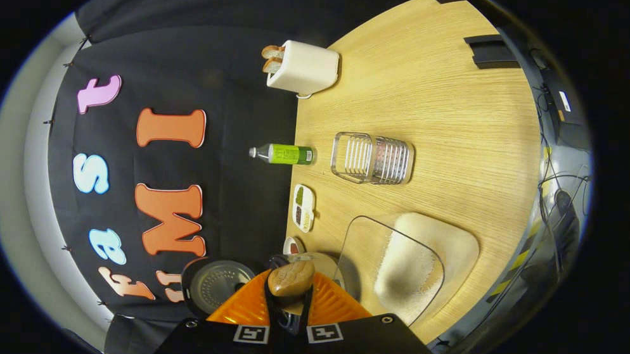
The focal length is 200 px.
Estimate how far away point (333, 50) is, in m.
0.432
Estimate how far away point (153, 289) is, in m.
0.806
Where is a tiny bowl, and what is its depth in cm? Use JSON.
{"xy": [293, 246], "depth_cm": 77.3}
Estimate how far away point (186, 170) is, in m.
0.749
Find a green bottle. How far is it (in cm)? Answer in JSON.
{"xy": [284, 154], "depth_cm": 58.1}
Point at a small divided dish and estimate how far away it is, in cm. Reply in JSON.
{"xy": [303, 208], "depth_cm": 67.5}
